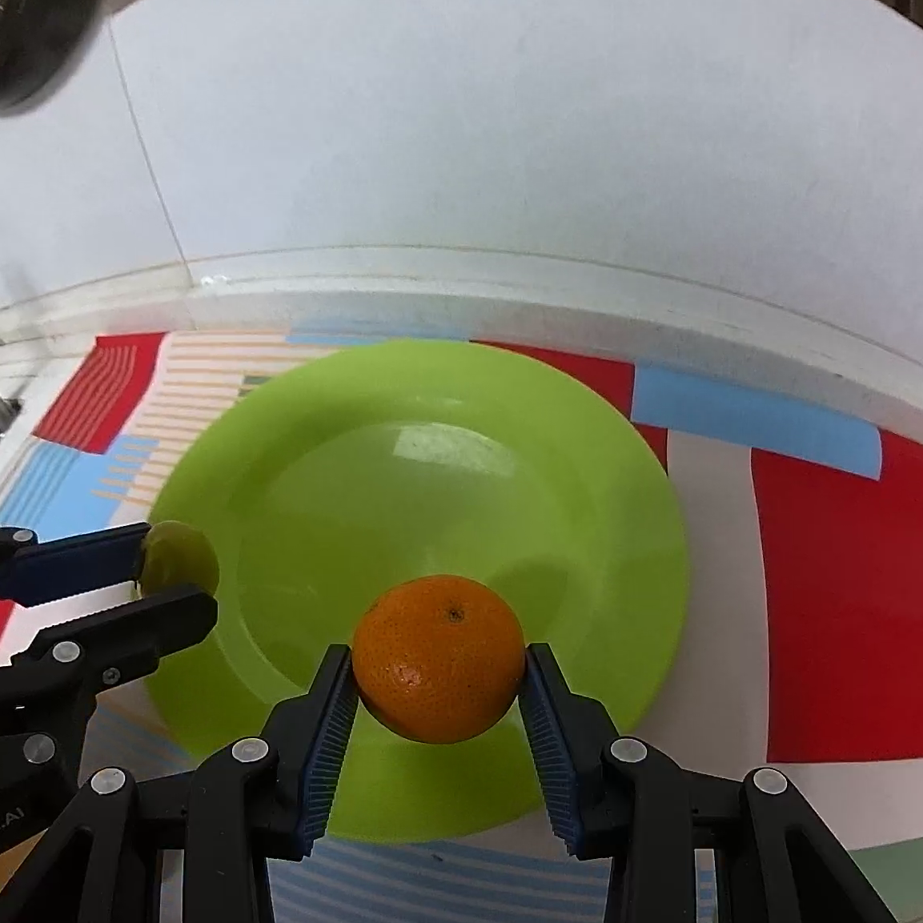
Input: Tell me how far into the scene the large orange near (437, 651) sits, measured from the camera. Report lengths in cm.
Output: 10.0 centimetres
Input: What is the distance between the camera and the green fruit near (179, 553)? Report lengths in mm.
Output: 133 millimetres
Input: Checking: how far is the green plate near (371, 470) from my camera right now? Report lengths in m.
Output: 0.211 metres
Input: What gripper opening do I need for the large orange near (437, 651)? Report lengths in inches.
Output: 1.5 inches
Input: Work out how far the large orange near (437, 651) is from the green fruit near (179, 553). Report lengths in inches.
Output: 3.4 inches
